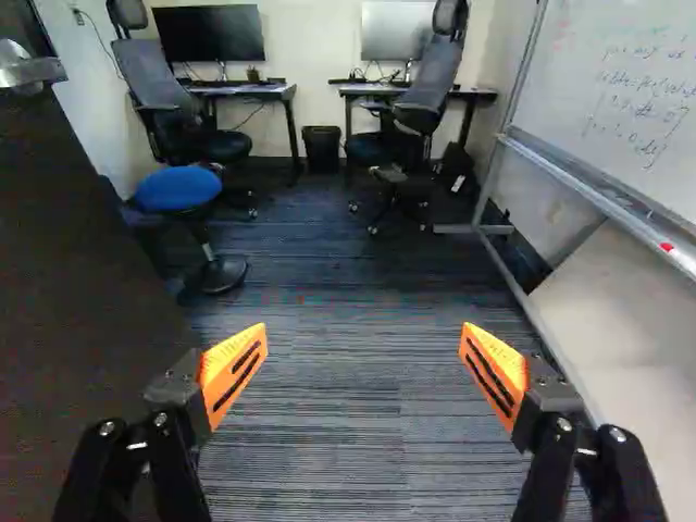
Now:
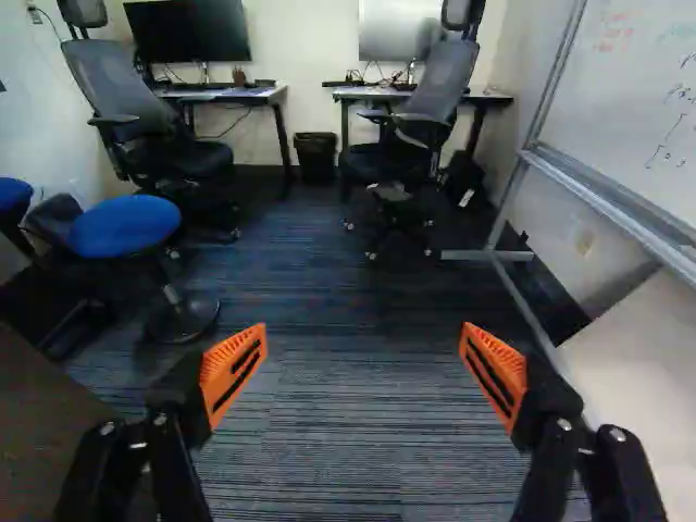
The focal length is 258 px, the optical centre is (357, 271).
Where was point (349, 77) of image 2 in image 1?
[352, 75]
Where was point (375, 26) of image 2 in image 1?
[376, 31]
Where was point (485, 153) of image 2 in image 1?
[474, 144]
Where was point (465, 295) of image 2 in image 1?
[455, 260]
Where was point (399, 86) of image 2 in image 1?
[397, 83]
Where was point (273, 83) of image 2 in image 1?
[284, 81]
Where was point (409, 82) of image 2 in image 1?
[406, 79]
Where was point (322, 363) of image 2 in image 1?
[334, 309]
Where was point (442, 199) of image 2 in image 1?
[436, 185]
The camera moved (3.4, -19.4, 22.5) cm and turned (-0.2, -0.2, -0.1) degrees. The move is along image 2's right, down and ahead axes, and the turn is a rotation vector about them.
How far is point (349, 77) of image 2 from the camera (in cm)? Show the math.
Match in image 1: (352, 75)
Lens distortion: small
Corrected for the turn = (352, 75) rotated by (0.2, 0.2, 0.1) degrees = (353, 74)
Parallax in x = 353 - 349 = 4 px, too small to triangulate
Depth by eye ~ 203.5 cm
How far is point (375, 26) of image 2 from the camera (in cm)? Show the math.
Match in image 1: (376, 31)
Lens distortion: small
Corrected for the turn = (376, 31) rotated by (0.2, 0.2, 0.1) degrees = (377, 29)
Parallax in y = 29 - 26 = 3 px, too small to triangulate
Depth by eye ~ 177.3 cm
